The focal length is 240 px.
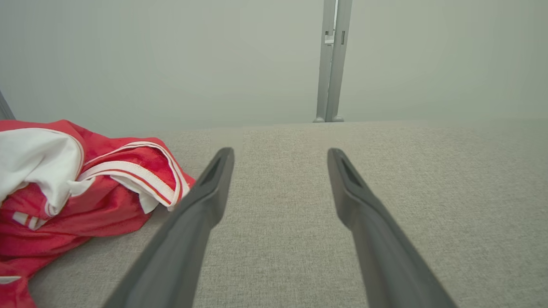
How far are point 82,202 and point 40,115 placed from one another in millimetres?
796

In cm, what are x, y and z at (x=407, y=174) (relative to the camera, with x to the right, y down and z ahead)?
(17.3, 2.6, 30.5)

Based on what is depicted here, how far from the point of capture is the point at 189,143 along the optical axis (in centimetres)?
39.2

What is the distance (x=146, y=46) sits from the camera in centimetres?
61.8

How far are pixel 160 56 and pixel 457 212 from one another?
2.376 feet

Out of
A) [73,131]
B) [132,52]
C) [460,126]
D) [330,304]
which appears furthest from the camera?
[132,52]

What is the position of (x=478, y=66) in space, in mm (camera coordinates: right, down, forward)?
(645, -275, 706)

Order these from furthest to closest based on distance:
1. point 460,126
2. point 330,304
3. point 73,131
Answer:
point 460,126, point 73,131, point 330,304

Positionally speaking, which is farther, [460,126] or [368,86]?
[368,86]

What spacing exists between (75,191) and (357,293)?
0.244 metres

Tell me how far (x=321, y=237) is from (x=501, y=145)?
1.187ft

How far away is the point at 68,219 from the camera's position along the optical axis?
0.658 ft

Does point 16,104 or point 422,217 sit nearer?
point 422,217

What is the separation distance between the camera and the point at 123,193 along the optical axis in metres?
0.219

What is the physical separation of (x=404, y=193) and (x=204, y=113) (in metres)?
0.619

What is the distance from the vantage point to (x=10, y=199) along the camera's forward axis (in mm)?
187

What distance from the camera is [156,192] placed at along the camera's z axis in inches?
8.93

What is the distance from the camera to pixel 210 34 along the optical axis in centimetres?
61.3

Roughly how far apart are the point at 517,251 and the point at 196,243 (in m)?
0.295

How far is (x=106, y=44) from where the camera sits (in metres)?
0.608

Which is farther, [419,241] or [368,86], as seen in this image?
[368,86]

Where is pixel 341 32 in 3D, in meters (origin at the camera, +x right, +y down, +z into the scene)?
(0.188, -0.340, 0.637)

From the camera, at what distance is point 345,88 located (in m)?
0.732
